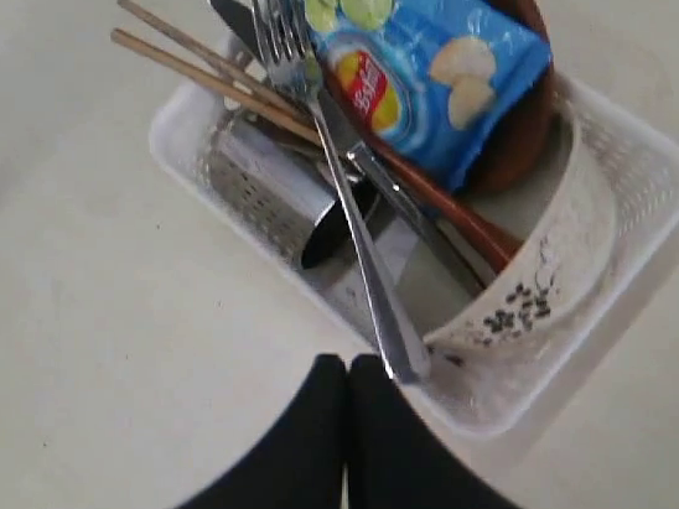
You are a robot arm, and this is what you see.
Query: What's the depth to the surface at (104, 333)? Roughly is fine. Reply in plain English.
Result: The camera depth at the surface at (104, 333) is 38 centimetres.
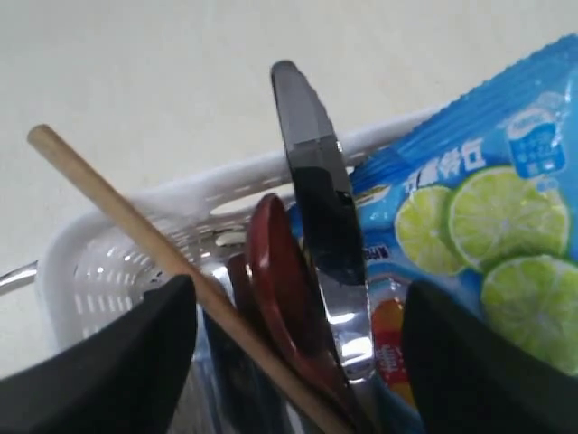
Query: What's the depth to the surface at (419, 199)? Roughly is fine. Reply in plain English.
Result: The camera depth at the surface at (419, 199) is 12 centimetres.
